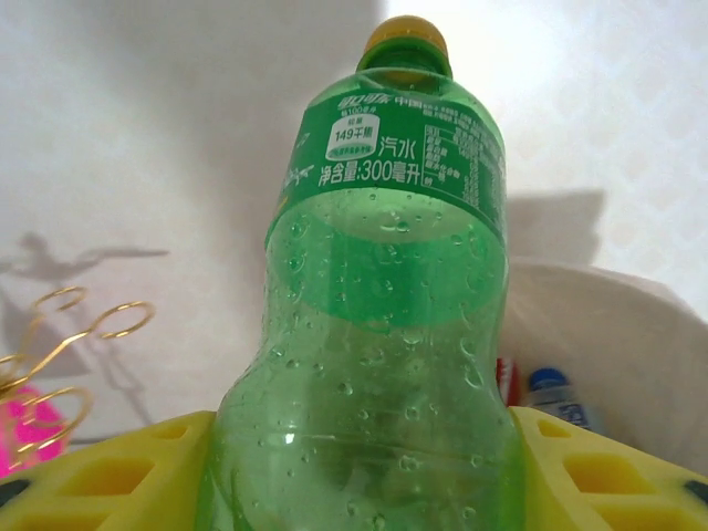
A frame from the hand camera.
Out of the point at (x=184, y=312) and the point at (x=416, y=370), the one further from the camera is the point at (x=184, y=312).
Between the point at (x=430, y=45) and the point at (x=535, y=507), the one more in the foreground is the point at (x=535, y=507).
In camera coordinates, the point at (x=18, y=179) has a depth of 43.6 cm.
